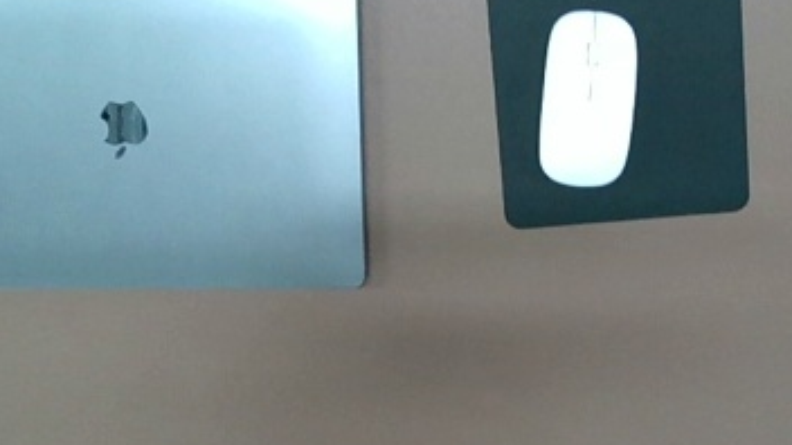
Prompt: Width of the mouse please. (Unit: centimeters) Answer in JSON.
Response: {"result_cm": 5.9}

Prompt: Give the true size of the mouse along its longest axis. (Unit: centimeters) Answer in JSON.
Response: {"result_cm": 11.6}

